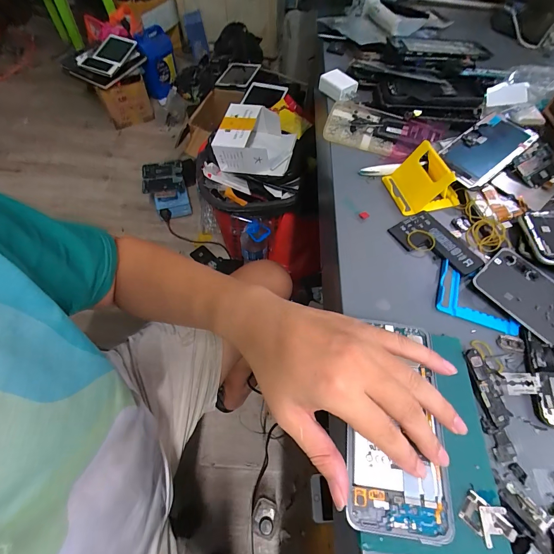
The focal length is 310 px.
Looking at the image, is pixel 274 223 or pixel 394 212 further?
pixel 274 223

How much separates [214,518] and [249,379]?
360mm

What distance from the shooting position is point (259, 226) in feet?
2.951

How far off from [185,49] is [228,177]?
62.79 inches

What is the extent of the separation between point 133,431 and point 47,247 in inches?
9.07

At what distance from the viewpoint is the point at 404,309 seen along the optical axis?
0.331 metres

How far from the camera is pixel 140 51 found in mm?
1487

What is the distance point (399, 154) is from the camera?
435 millimetres

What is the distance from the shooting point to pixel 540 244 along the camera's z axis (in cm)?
34.4

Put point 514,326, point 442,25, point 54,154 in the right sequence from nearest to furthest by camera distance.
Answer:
point 514,326
point 442,25
point 54,154

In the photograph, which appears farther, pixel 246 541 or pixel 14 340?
pixel 246 541

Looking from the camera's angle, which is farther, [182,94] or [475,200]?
[182,94]

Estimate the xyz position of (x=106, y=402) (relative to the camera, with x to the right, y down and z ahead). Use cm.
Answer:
(-16.2, 12.0, 29.5)

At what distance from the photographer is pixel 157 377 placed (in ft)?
1.587

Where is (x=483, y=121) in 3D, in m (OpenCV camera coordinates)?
(0.293, -0.221, 0.440)

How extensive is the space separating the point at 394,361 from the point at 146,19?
7.036ft

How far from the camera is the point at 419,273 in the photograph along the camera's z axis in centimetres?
35.2

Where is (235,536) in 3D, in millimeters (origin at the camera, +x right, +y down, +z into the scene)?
(-104, 653, 778)

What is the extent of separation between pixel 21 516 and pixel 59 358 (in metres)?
0.103

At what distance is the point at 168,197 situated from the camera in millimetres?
1203

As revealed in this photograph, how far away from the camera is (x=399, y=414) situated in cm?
21.7

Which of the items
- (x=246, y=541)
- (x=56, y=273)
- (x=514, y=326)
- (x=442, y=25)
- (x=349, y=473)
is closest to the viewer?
(x=349, y=473)

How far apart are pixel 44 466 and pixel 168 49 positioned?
195.8cm
